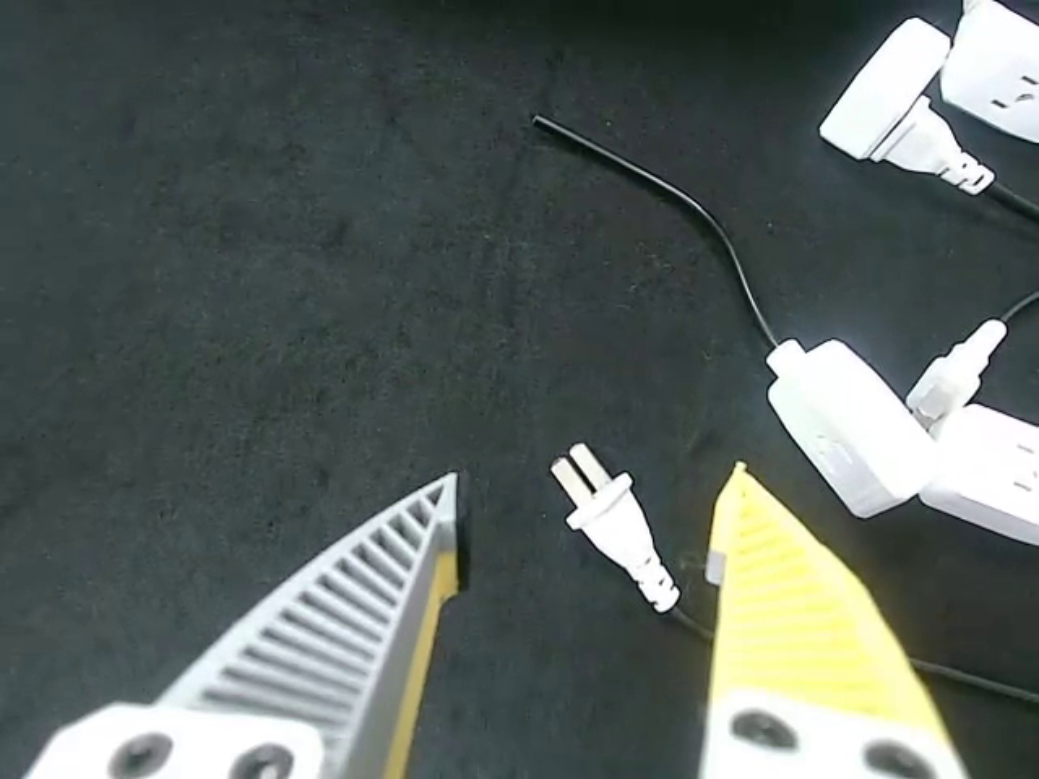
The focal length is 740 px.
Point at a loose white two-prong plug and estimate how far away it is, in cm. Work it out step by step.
Position in the image: (612, 521)
Endpoints: (575, 444), (635, 583)
Size in the image = √((635 - 575)² + (583 - 444)²) = 151 px
True size ≈ 4.5 cm
Depth = focal length · true size / size in the image = 740 · 4.5 / 151 = 22.1 cm
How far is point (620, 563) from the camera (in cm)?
22.3
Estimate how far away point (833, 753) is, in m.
0.072
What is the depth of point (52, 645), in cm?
21.2
